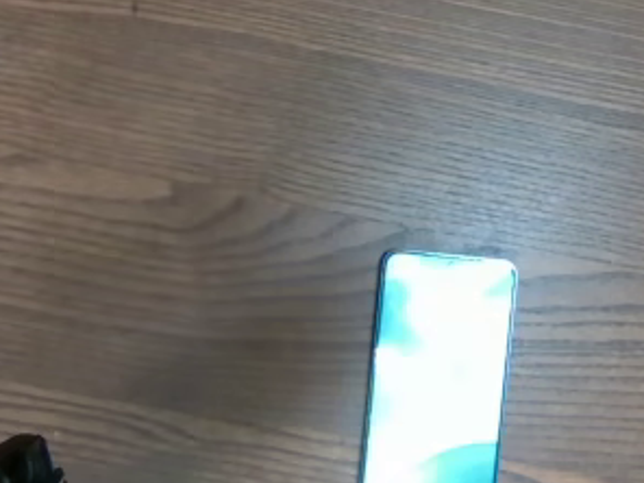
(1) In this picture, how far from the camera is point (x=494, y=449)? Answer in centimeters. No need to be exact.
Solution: Depth: 39 centimeters.
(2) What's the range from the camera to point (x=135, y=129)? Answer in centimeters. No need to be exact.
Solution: Its depth is about 40 centimeters.
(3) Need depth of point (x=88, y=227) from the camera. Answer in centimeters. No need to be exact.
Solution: I'd estimate 40 centimeters.
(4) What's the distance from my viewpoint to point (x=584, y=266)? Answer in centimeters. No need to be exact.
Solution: 39 centimeters, roughly.
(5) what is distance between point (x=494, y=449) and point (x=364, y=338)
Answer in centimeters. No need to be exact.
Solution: Somewhere around 10 centimeters.
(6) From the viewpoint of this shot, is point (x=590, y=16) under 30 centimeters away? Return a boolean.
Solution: false
